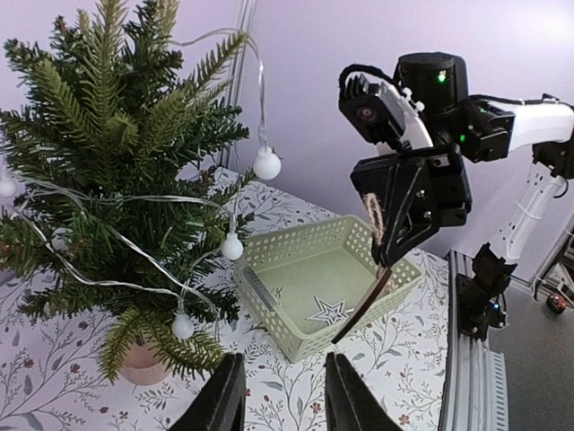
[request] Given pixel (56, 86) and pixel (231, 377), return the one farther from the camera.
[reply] pixel (56, 86)
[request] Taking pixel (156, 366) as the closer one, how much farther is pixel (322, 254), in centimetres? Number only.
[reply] 32.4
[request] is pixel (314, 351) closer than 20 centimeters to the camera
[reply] no
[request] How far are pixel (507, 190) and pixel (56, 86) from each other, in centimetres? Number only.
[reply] 86.7
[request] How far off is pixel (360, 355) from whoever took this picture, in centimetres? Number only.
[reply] 43.5
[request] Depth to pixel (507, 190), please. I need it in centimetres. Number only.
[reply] 64.1
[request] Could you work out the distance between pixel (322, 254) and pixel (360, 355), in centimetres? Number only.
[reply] 24.5
